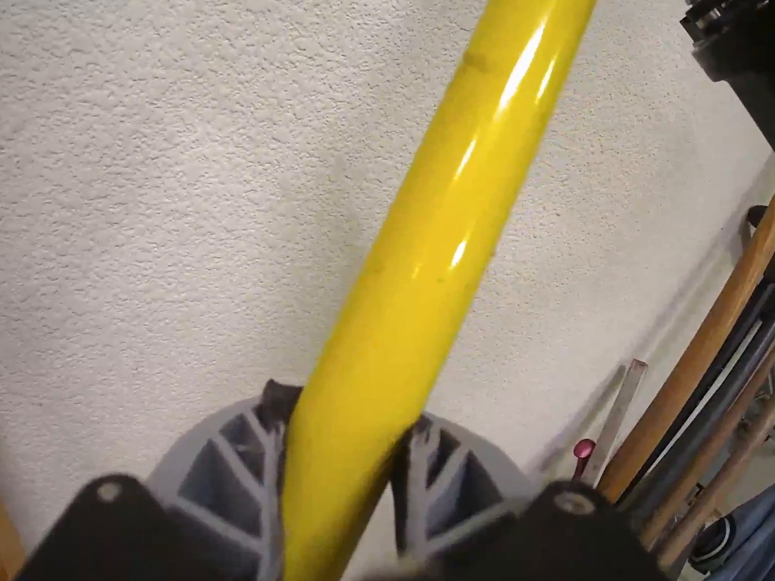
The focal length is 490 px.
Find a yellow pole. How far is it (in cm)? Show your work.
Pixel: (367, 392)
Opposite edges: (404, 180), (502, 226)
Size in pixels = sqrt((502 - 404)**2 + (226 - 180)**2) = 108 px
True size ~ 2.5 cm
Distance from the camera = focal length * true size / size in pixels = 490 * 2.5 / 108 = 11.3 cm
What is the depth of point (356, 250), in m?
0.341
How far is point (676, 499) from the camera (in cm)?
68.3
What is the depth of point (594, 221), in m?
0.456
